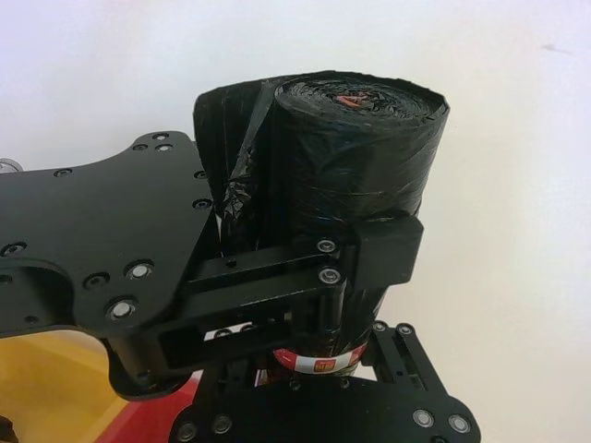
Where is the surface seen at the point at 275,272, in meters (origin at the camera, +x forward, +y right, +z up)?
(0.089, -0.005, -0.012)

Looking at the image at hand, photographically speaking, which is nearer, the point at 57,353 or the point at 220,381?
the point at 220,381

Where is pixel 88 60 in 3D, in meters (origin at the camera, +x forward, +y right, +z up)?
(0.262, -0.152, 0.118)

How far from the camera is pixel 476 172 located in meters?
0.253

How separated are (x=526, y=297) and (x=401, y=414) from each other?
0.228 metres

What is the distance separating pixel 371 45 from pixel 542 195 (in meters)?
0.156

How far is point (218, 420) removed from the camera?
10.1 cm

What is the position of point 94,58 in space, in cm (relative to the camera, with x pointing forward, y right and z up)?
(26.1, -14.7, 11.9)

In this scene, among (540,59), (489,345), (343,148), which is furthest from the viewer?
(489,345)

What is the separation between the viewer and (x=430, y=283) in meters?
0.286

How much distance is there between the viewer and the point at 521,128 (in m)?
0.240

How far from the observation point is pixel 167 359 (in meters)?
0.085

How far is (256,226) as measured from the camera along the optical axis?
101mm

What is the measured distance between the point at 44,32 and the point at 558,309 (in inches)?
17.08

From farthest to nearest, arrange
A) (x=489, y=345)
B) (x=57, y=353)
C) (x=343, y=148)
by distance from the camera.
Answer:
(x=57, y=353) → (x=489, y=345) → (x=343, y=148)

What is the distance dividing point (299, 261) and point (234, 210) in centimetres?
2.4

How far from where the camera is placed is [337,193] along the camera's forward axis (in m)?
0.087

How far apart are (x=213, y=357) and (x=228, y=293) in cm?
1.9

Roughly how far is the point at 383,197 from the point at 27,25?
31.1cm

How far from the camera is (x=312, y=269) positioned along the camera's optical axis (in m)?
0.088

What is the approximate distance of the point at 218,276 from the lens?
0.084m

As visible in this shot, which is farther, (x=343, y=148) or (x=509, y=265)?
(x=509, y=265)

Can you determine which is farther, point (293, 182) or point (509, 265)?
point (509, 265)
